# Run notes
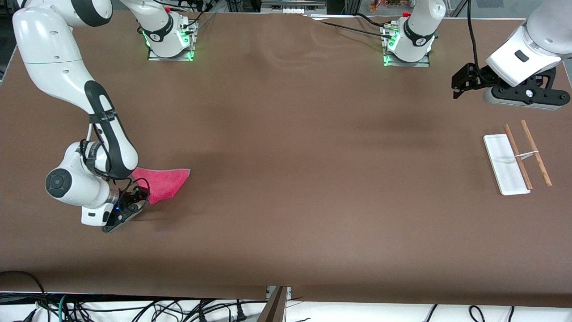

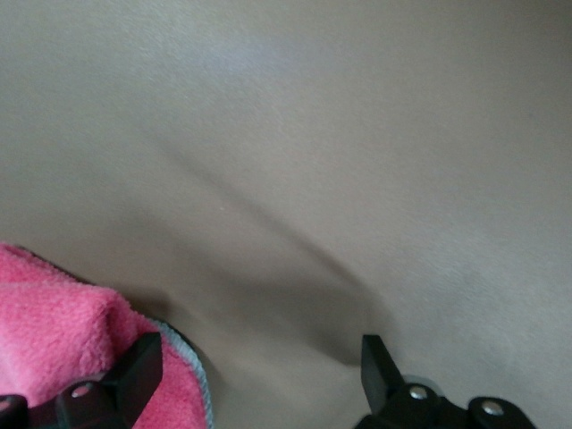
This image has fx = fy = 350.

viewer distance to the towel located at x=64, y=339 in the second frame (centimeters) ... 11.3
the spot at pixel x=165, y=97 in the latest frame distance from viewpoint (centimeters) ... 14.5
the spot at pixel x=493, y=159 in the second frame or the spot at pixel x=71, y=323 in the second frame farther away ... spot at pixel x=493, y=159 in the second frame
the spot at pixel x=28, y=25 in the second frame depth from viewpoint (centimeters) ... 14.5
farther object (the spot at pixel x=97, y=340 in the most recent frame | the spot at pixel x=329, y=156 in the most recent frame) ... spot at pixel x=329, y=156 in the most recent frame
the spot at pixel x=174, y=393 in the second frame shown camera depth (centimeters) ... 14.2
